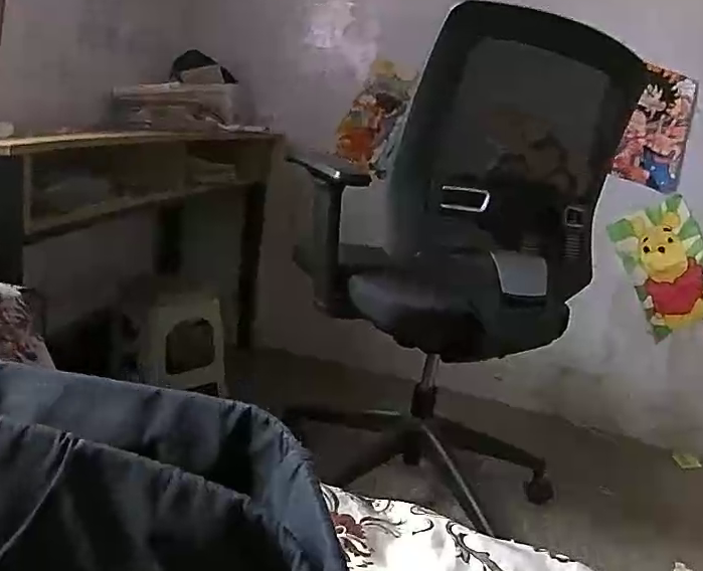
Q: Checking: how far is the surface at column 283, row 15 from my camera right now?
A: About 1820 mm
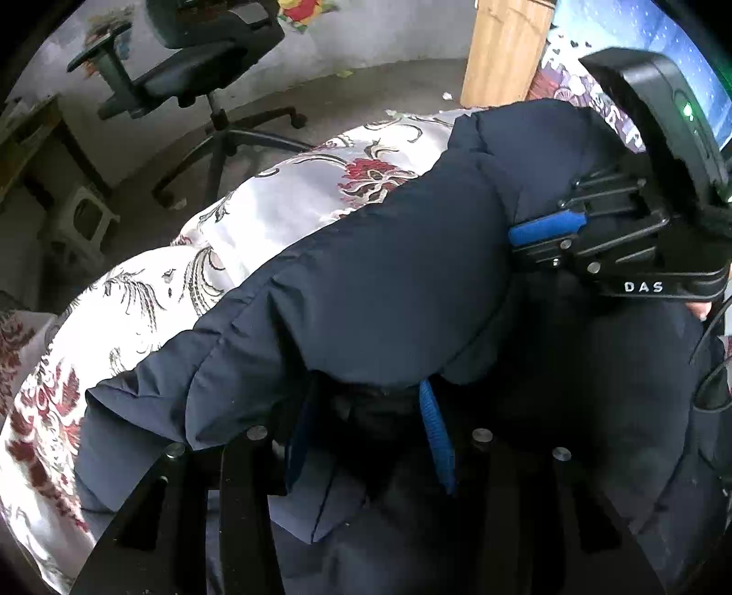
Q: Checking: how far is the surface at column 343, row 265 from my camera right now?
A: About 111 mm
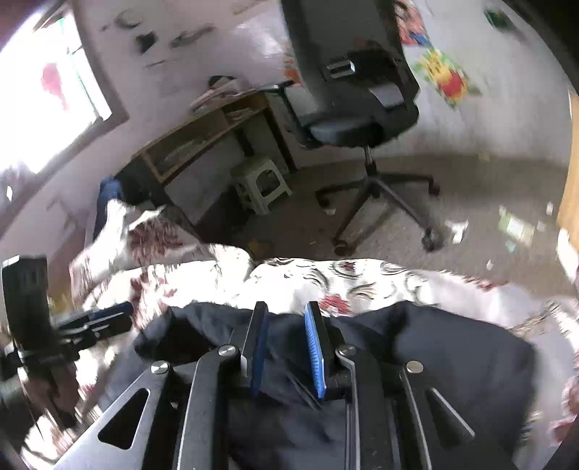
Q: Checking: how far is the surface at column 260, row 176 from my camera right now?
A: About 1302 mm
